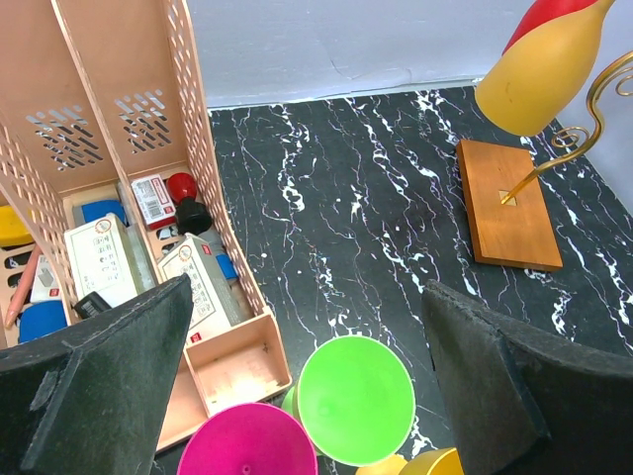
From where the picture was taken, the spot at x=386, y=363 is about 285 millimeters away.
Measured from the camera, the spot at x=263, y=330 is 390 millimeters away.
The camera's distance to the spot at x=325, y=84 comes out to 641 millimeters.
The spot at x=422, y=237 is at a depth of 537 millimeters.
Checking the spot at x=86, y=304 against the spot at x=364, y=434, the farther from the camera turns out to be the spot at x=86, y=304.
The distance between the lens and the spot at x=341, y=373 is 310 millimeters.
